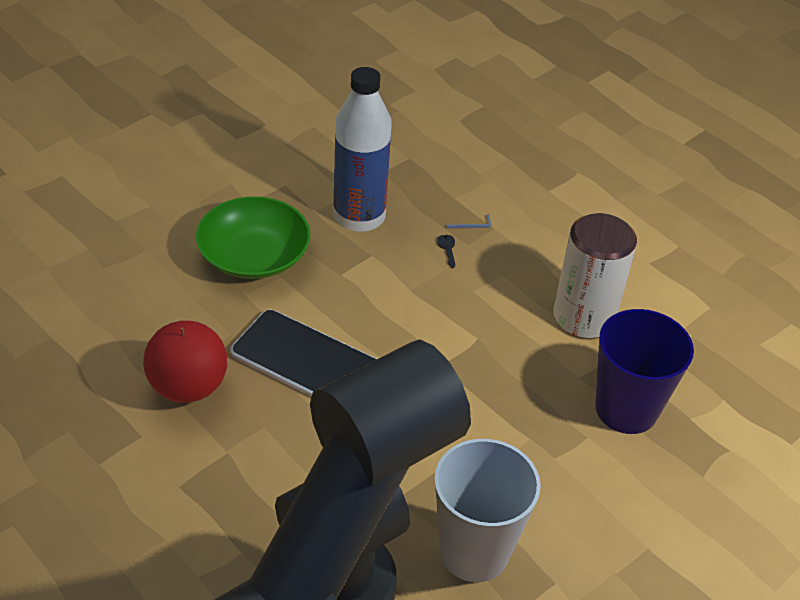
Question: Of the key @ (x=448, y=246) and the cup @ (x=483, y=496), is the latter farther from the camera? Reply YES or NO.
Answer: NO

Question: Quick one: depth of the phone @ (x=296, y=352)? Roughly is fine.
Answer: Looks like 1.2 meters.

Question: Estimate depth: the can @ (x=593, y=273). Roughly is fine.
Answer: The can @ (x=593, y=273) sits about 1.2 meters away.

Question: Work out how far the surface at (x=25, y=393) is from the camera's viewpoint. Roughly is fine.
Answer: Its depth is about 1.2 meters.

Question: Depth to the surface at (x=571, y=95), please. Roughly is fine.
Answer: Maybe 1.6 meters.

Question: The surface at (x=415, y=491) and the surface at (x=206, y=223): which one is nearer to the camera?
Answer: The surface at (x=415, y=491), by the look of it.

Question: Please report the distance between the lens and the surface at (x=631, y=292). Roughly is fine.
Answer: Looks like 1.3 meters.

